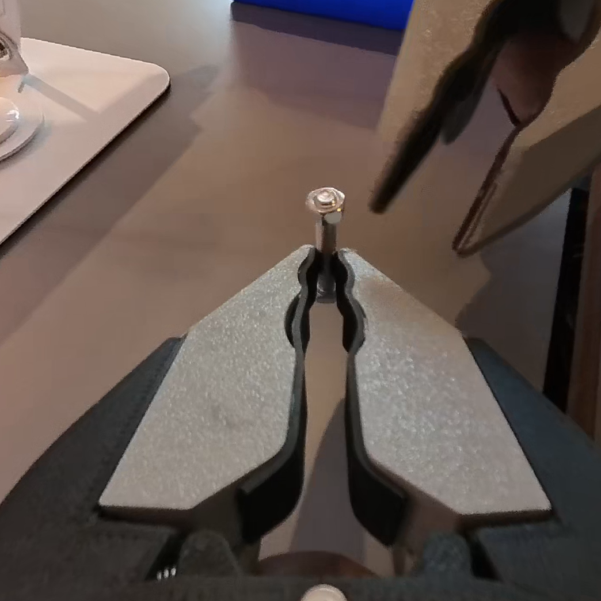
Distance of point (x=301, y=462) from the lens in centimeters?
8.1 centimetres.
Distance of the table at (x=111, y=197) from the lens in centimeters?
26.9 centimetres.
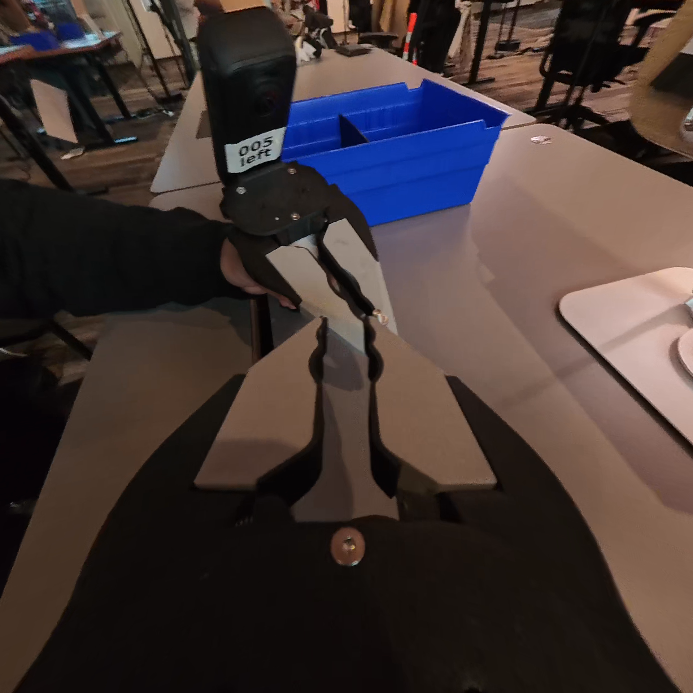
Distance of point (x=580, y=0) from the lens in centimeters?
180.3 centimetres.
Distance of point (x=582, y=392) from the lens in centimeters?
22.6 centimetres.
